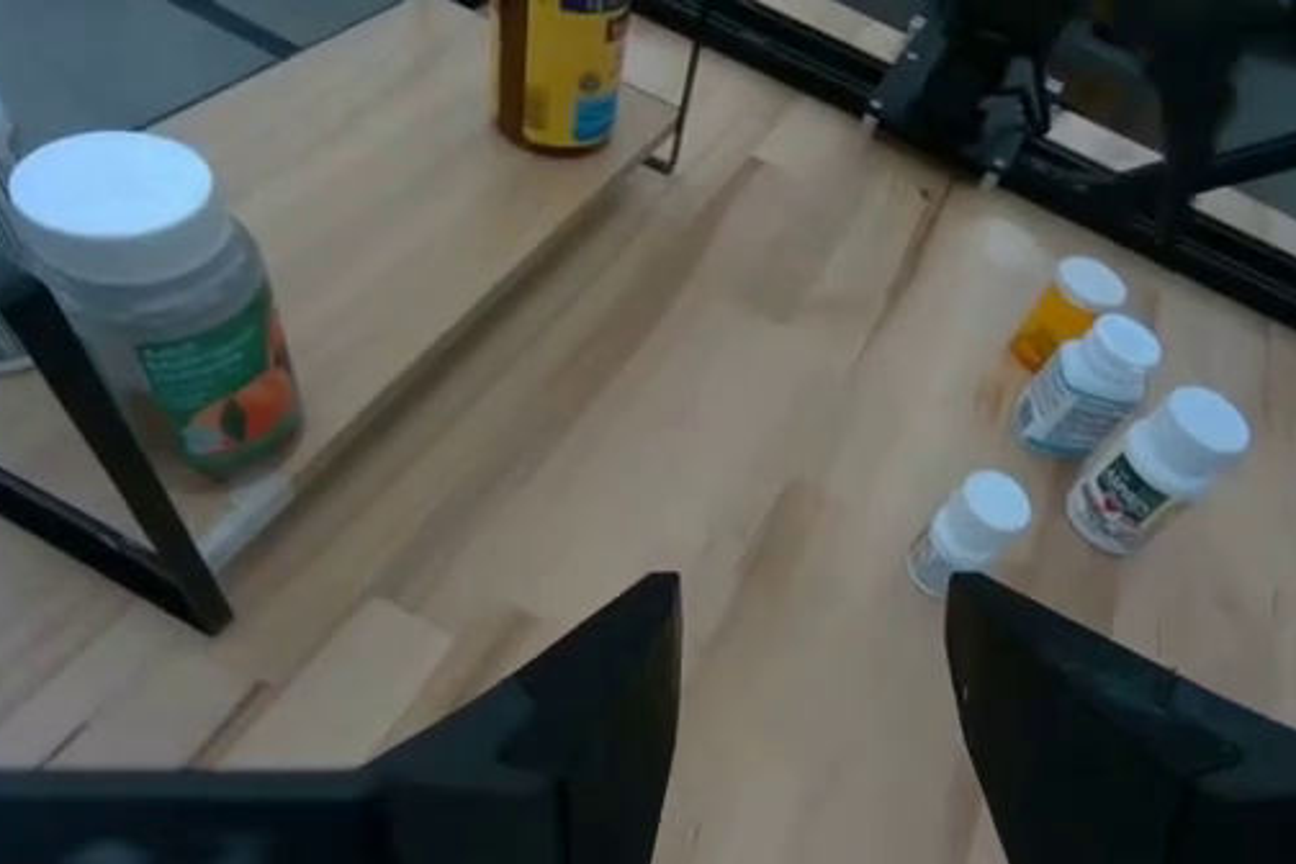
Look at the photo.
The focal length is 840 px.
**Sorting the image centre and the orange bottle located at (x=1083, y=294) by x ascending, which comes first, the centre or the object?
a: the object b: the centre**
b: the centre

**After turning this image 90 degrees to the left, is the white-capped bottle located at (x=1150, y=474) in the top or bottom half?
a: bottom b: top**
b: top

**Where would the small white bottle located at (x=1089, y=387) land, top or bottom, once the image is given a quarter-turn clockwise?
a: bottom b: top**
a: bottom

